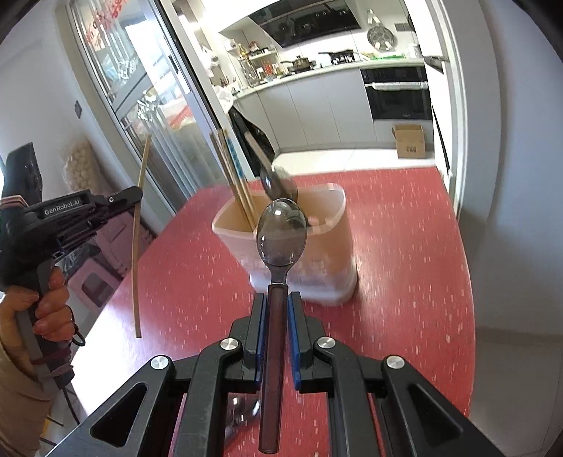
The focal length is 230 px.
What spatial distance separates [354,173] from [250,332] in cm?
50.6

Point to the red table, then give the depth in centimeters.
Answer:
(410, 257), 29.0 centimeters

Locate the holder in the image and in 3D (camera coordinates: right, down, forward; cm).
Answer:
(333, 227), at (4.7, -0.1, 20.2)

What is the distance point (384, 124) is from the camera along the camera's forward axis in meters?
1.60

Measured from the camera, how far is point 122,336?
0.35 m

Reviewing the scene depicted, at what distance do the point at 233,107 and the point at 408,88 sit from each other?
1293 mm

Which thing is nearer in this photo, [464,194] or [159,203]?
[464,194]

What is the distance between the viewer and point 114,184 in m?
1.27

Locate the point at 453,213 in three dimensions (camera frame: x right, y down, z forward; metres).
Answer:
(0.299, -0.031, 0.313)

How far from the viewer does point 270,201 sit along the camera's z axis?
0.29 m

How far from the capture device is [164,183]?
3.649 feet

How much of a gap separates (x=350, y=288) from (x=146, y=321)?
1.252 ft

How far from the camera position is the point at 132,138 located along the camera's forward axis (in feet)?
3.05

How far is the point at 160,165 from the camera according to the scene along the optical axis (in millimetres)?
1025

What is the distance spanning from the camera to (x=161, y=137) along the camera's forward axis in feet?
2.61

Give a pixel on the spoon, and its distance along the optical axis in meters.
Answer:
[280, 236], 0.135 meters

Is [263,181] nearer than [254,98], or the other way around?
[263,181]

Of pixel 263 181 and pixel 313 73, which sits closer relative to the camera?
pixel 263 181

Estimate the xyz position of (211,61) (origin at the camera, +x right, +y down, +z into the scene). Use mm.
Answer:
(-712, -1786, 1846)

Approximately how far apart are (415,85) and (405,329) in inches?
68.96
